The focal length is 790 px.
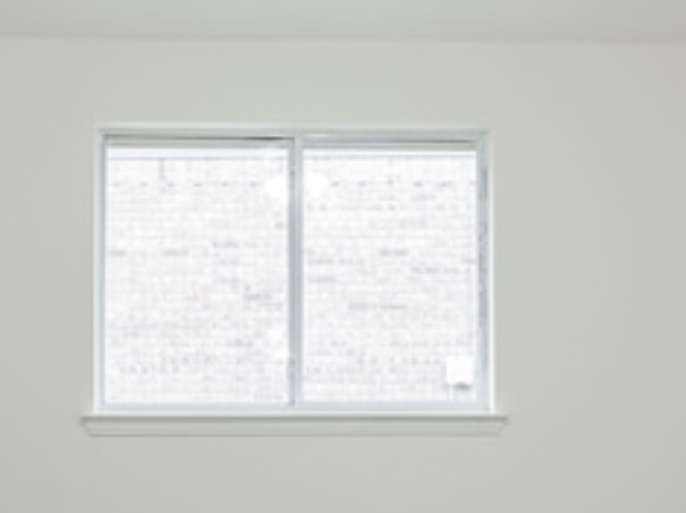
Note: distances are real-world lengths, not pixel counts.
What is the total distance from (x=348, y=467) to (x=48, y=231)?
1.49 metres

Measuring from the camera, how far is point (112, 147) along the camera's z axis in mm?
3237

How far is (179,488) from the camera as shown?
2.94 meters

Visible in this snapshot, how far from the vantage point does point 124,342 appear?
3119mm

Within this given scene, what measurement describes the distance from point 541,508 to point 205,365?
145 centimetres

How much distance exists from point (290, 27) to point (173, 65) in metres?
0.48

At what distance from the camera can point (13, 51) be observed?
125 inches

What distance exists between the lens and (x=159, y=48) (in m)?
3.23

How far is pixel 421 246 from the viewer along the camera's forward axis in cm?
329

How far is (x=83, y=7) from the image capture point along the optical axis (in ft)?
10.3

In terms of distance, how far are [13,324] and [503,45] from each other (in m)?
2.22

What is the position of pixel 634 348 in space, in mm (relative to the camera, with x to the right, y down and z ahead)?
(1150, 387, 3173)

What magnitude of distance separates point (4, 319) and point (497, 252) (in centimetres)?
195

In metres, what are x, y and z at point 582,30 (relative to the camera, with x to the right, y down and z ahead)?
(0.93, -0.85, 3.33)

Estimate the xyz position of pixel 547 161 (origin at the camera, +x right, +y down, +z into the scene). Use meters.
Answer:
(0.80, -0.35, 3.28)

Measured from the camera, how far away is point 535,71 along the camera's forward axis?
3333 mm

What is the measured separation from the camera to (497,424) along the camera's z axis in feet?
10.1

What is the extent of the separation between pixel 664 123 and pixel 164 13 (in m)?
2.00
